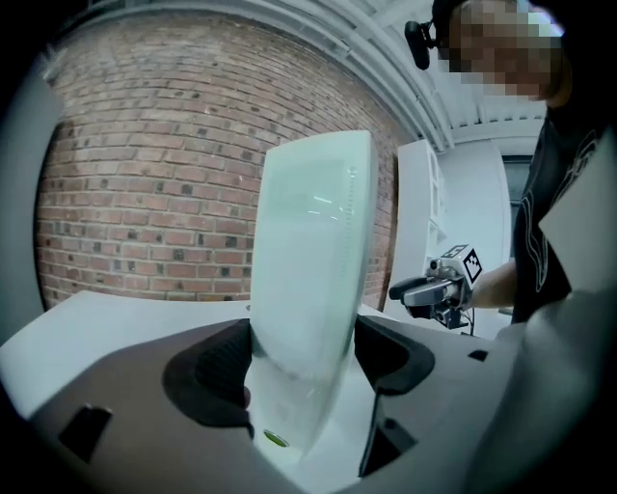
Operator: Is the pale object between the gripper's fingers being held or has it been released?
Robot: The pale object is being held between the gripper's fingers.
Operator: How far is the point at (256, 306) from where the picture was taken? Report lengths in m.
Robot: 0.072
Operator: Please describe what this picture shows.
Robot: A gripper with dark fingers holds a pale, glossy, box-like object above a white surface, with a brick wall behind it and a person in dark clothing holding another gripper-like device on the right.
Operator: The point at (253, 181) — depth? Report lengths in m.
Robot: 0.540
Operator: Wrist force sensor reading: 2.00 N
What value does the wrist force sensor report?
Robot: The wrist force sensor reports 2.00 N.
